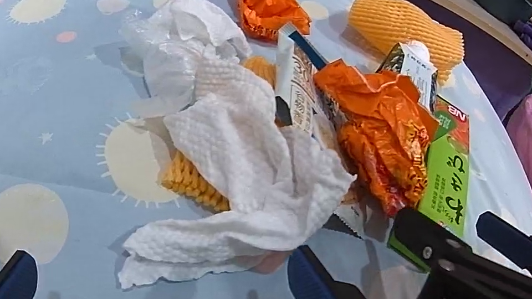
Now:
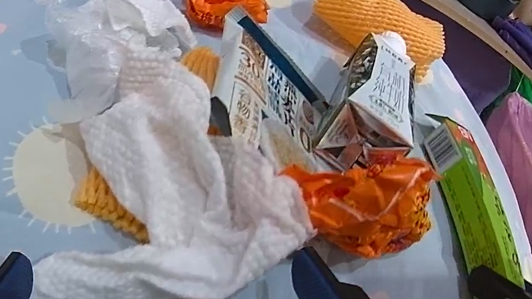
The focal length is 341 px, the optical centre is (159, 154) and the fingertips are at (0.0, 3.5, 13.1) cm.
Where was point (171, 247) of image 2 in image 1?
[248, 212]
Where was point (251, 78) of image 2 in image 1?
[303, 82]
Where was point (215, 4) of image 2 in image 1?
[265, 17]
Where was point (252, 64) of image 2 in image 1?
[303, 71]
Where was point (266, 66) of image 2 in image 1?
[313, 73]
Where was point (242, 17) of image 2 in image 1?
[292, 31]
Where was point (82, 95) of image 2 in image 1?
[162, 94]
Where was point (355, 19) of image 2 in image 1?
[384, 29]
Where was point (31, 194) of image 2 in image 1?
[123, 176]
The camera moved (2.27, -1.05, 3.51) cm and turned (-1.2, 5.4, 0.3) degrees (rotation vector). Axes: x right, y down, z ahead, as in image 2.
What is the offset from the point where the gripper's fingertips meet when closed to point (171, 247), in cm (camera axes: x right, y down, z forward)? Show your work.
Match in image 1: (248, 212)
Lens distortion: small
Without the rotation = (248, 212) rotated by (1.2, -5.4, -0.3) degrees = (214, 203)
Shift in y = 203 - 247 = -44 px
Pixels from centre = 203 - 154 = 49 px
Depth = (focal length * move down - pixels from centre * move ahead) / shift = (341 * (-1.05) - 49 * 3.51) / (-44) = (-358.05 - 171.99) / (-44) = -530.04 / (-44) = 12.0 cm
Right of the camera = (x - centre x) * depth / focal length = (171 - 159) * 12.0 / 341 = 0.4 cm
Down from the camera = (y - centre y) * depth / focal length = (247 - 154) * 12.0 / 341 = 3.3 cm
Offset = (right, down, depth) - fingertips = (0.4, 3.3, 12.0) - (0.0, 3.5, 13.1) = (0.4, -0.2, -1.1) cm
Between the fingers? yes
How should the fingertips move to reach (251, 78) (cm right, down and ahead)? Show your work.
Match in image 1: (303, 82)
Lens distortion: too large to triangulate
Estimated depth ~ 15.0 cm
Right of the camera ~ 4.2 cm
Down from the camera ~ -3.5 cm
Offset = (right, down, depth) - fingertips = (4.2, -3.5, 15.0) - (0.0, 3.5, 13.1) = (4.2, -7.0, 1.9) cm
Between the fingers? no
